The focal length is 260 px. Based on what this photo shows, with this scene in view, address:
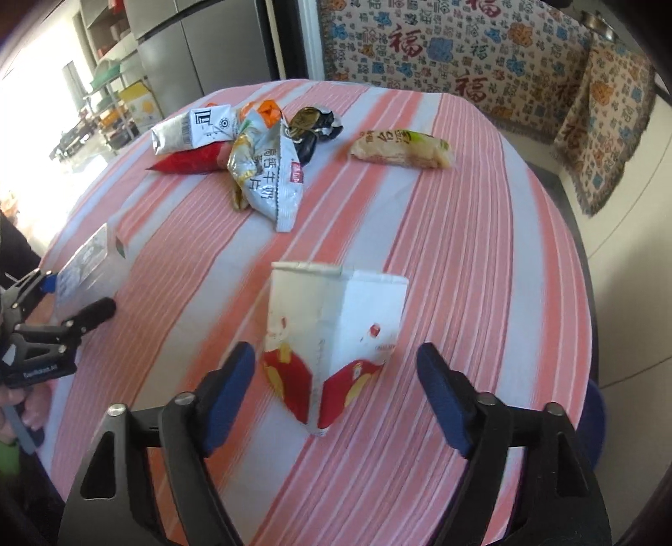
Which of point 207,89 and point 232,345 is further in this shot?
point 207,89

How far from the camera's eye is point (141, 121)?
1.204 metres

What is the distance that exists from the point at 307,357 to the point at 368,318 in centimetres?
3.0

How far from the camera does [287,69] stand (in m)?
0.741

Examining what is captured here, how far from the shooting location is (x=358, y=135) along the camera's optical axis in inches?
9.48

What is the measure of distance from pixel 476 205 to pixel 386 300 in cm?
13.5

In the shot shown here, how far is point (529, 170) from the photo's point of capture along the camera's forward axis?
204 millimetres

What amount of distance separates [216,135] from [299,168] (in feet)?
0.342

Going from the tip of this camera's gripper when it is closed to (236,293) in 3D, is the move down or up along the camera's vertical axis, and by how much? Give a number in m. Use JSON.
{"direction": "up", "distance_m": 0.027}

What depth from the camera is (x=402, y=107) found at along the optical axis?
270 millimetres

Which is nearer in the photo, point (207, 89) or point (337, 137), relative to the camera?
point (337, 137)

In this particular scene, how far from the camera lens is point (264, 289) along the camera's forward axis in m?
0.161

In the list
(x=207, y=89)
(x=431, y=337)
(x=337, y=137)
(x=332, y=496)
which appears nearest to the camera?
(x=332, y=496)

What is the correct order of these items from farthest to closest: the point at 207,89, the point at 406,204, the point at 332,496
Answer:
the point at 207,89 → the point at 406,204 → the point at 332,496

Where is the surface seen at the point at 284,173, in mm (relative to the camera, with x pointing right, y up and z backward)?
(-33, 73, -167)

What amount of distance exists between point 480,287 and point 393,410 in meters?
0.093

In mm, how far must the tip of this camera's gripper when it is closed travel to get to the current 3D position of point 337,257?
64

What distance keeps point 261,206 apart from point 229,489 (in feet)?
0.605

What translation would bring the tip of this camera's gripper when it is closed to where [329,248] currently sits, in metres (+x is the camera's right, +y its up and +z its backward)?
(-0.004, 0.057, -0.044)

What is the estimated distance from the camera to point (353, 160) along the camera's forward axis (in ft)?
0.718

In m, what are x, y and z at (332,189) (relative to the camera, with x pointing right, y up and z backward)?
(0.000, 0.073, -0.201)

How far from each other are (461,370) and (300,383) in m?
0.088

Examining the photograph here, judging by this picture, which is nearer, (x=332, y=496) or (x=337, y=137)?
(x=332, y=496)

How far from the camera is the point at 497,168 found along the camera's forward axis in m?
0.203

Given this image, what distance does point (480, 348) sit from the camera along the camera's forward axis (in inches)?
5.10

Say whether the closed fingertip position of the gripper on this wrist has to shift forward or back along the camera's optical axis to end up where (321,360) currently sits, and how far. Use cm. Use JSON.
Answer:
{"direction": "back", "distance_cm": 3.2}

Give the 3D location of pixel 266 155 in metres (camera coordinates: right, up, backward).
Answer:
(-0.047, 0.087, -0.165)
